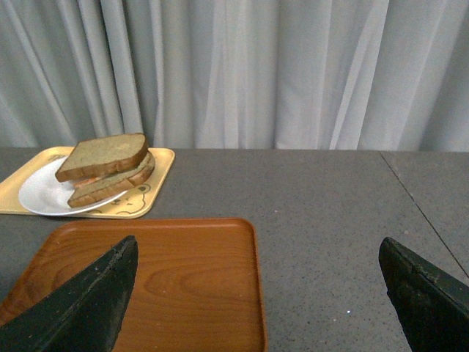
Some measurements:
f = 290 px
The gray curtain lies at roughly 552 millimeters from the camera.
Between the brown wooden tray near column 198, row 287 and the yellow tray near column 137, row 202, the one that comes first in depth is the brown wooden tray.
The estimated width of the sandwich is 149 millimeters.
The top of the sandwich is 91 millimeters above the tabletop.
